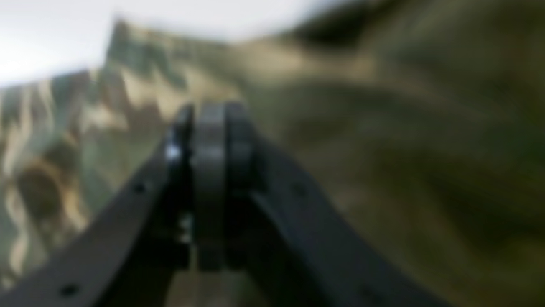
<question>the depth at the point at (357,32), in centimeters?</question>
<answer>13.9 centimetres</answer>
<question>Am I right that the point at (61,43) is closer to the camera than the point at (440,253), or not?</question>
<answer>No</answer>
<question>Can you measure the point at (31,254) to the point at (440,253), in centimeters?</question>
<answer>19.0 centimetres</answer>
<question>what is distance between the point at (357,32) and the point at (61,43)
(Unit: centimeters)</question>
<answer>20.2 centimetres</answer>
